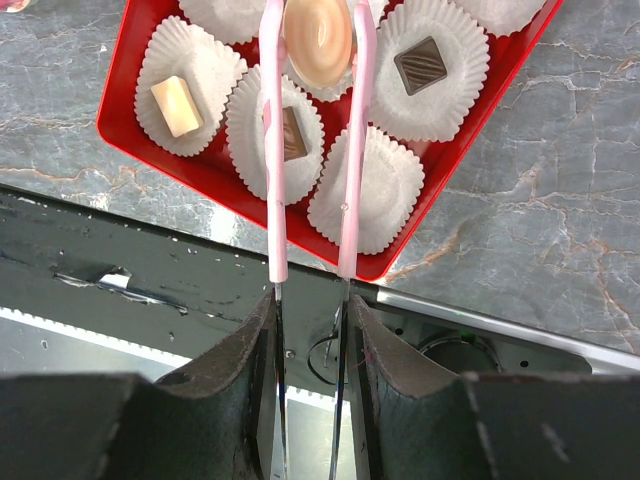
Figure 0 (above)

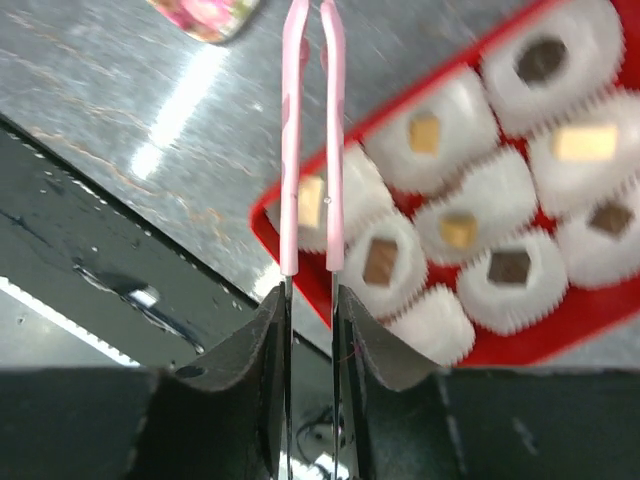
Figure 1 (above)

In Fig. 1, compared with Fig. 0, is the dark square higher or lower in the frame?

lower

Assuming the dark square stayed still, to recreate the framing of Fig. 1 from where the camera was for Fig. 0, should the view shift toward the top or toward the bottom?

toward the top

